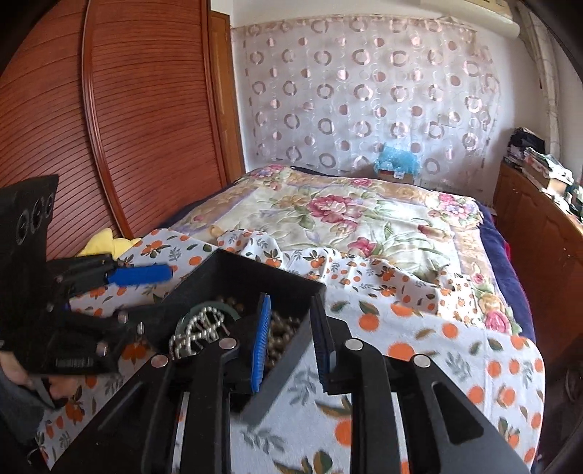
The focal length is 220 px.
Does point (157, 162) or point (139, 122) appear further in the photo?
point (157, 162)

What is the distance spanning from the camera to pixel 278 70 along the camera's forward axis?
1.535 m

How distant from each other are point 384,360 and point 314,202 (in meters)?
1.030

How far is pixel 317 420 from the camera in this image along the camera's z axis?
0.140m

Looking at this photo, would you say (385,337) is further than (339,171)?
No

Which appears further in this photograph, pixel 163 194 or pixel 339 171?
pixel 339 171

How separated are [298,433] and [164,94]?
118.2cm

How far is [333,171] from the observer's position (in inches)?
76.17

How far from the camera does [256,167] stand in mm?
2225

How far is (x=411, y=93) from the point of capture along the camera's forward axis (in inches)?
49.51

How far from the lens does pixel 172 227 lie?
2.740ft

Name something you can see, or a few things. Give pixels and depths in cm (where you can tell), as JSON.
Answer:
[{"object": "box", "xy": [251, 277], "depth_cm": 22.2}, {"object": "wooden wardrobe", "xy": [109, 128]}]

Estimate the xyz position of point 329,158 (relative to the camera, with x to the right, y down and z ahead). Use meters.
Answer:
(0.351, -0.781, 1.882)

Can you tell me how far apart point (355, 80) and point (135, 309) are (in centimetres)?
195.6

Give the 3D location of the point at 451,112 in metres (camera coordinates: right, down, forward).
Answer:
(1.254, -1.036, 1.172)

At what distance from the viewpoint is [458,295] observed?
48.5cm

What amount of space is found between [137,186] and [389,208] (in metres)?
1.132

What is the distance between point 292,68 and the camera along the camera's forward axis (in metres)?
1.484
